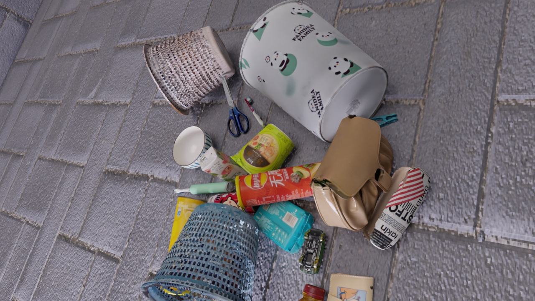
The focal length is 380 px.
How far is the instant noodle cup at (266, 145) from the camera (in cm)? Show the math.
Edge pixels: (245, 170), (286, 134)
True size parallel to the image plane ≈ 12.6 cm
Apparent size = √((286 − 245)² + (170 − 134)²) = 55 px
Depth = focal length × true size / apparent size = 380 × 12.6 / 55 = 87.1 cm
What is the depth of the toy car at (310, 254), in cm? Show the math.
Edge pixels: (317, 229), (307, 273)
True size parallel to the image plane ≈ 9.3 cm
Apparent size = √((317 − 307)² + (273 − 229)²) = 45 px
Depth = focal length × true size / apparent size = 380 × 9.3 / 45 = 78.5 cm
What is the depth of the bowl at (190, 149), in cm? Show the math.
Edge pixels: (201, 129), (180, 165)
True size parallel to the image plane ≈ 11.7 cm
Apparent size = √((201 − 180)² + (165 − 129)²) = 42 px
Depth = focal length × true size / apparent size = 380 × 11.7 / 42 = 105.9 cm
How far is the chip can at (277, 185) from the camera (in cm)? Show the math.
Edge pixels: (235, 183), (318, 169)
True size parallel to the image plane ≈ 17.5 cm
Apparent size = √((318 − 235)² + (183 − 169)²) = 84 px
Depth = focal length × true size / apparent size = 380 × 17.5 / 84 = 79.2 cm
